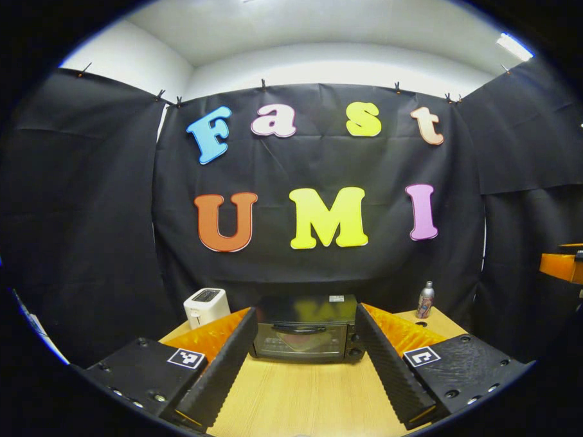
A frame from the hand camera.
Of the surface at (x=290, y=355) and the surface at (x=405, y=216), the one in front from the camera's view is the surface at (x=290, y=355).
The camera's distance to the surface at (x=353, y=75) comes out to 88.9 centimeters.
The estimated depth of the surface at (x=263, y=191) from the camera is 88.1 centimeters.
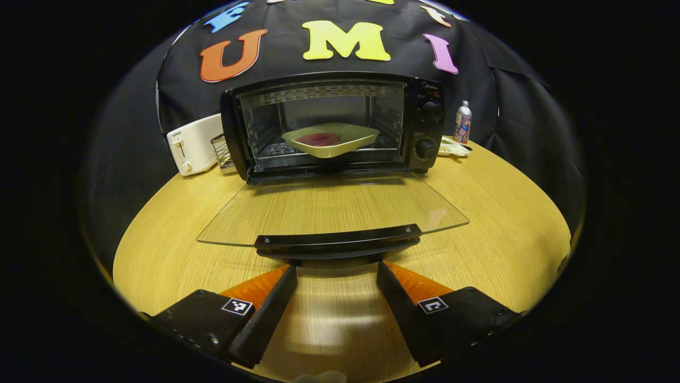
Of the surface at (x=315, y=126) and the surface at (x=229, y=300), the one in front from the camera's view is the surface at (x=229, y=300).
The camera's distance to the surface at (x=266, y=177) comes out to 24.2 centimeters.
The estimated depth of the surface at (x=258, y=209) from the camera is 21.8 centimeters.
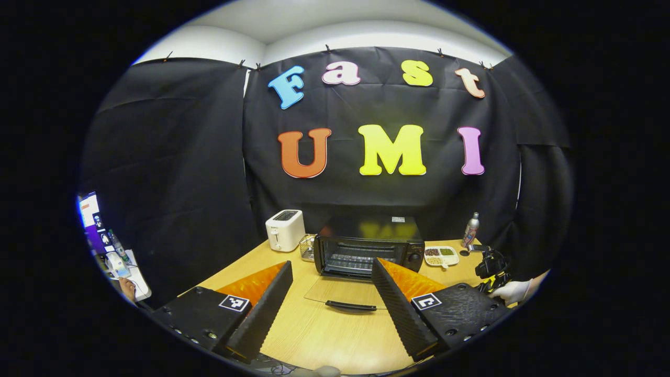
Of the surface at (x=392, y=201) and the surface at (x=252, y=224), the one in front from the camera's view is the surface at (x=392, y=201).
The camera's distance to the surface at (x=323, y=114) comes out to 78.8 centimeters.
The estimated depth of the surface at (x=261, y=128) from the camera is 82.5 centimeters.
